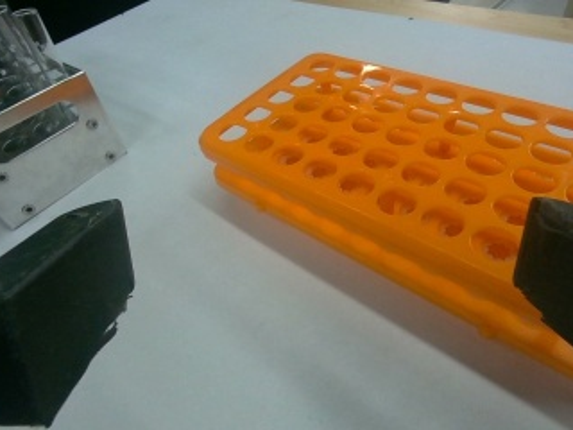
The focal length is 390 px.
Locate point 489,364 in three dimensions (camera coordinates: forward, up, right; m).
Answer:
(0.169, -0.066, 0.090)

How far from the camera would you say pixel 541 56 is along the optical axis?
32.9 cm

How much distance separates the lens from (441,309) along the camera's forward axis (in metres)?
0.190

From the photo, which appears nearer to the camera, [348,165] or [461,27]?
[348,165]

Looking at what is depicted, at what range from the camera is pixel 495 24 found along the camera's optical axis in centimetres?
42.0

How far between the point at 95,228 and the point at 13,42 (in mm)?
271

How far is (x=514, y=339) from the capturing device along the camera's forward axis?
0.156m

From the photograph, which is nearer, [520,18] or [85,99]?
[85,99]

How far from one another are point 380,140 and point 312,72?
92 mm

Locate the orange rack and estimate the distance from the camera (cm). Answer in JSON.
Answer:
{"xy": [453, 169], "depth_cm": 18.6}

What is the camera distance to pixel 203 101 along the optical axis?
0.365m

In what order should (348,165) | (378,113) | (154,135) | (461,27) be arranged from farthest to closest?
(461,27) > (154,135) > (378,113) > (348,165)

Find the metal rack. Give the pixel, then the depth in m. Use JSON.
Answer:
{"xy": [95, 135], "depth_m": 0.299}

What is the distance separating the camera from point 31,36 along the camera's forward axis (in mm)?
264

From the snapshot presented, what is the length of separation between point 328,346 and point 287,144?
110mm

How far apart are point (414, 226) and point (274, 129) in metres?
0.112

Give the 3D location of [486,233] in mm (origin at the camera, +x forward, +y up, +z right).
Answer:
(160, -8, 84)

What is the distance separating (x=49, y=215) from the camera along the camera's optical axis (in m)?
0.286

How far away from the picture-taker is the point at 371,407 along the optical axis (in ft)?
0.542
